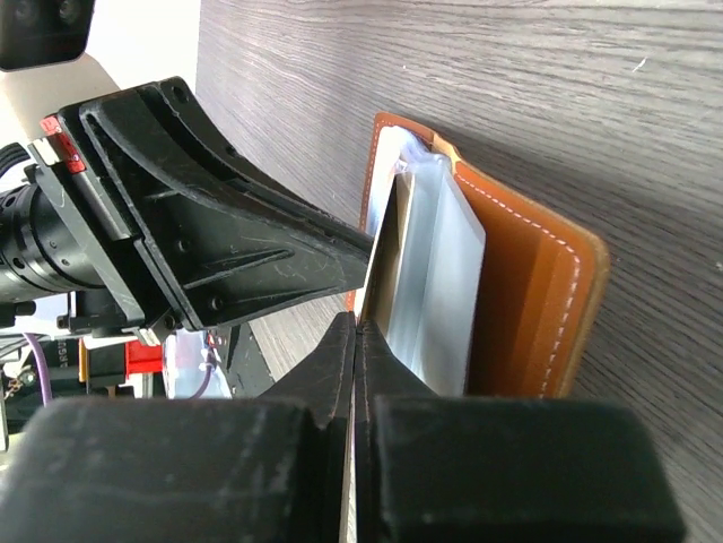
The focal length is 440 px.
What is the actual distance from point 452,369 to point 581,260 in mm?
45

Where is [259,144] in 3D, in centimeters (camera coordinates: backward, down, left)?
(-37.2, -10.7, 8.7)

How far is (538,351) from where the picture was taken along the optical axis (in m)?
0.10

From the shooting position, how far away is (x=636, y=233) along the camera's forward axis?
11.1 cm

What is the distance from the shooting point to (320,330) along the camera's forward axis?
277 millimetres

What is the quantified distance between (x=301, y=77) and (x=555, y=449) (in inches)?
11.83

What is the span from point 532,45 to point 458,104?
0.04m

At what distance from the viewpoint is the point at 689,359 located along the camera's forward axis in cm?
10.1

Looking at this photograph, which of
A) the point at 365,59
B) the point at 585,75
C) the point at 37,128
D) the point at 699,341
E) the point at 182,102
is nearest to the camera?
the point at 699,341

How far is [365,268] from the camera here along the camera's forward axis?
0.18 meters

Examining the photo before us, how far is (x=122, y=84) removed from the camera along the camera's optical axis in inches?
24.77

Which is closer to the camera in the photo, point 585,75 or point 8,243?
point 585,75

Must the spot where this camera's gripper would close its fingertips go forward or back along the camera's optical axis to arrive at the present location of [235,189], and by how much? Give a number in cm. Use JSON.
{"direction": "forward", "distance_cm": 3.7}

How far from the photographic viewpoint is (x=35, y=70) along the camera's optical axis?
0.551ft

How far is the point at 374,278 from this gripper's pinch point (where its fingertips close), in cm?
1.7

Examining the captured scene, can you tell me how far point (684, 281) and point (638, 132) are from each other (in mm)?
38

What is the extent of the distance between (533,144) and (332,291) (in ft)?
0.32

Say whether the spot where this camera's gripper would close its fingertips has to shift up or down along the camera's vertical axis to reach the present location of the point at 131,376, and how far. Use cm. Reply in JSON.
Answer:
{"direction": "down", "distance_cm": 23.7}

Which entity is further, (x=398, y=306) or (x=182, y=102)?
(x=182, y=102)

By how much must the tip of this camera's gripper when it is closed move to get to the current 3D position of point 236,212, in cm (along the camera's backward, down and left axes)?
(-1.9, -4.0, 4.5)

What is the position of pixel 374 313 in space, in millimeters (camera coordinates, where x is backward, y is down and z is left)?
(-151, 15, -4)

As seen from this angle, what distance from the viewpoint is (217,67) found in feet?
1.62

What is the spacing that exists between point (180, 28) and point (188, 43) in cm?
2.1

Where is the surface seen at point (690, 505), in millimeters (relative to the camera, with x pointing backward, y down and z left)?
(-102, 55, -76)

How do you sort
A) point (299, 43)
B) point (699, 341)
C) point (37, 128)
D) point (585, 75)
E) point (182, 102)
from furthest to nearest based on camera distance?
point (299, 43)
point (182, 102)
point (37, 128)
point (585, 75)
point (699, 341)

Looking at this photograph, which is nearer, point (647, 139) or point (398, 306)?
point (647, 139)

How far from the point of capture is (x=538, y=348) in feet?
0.33
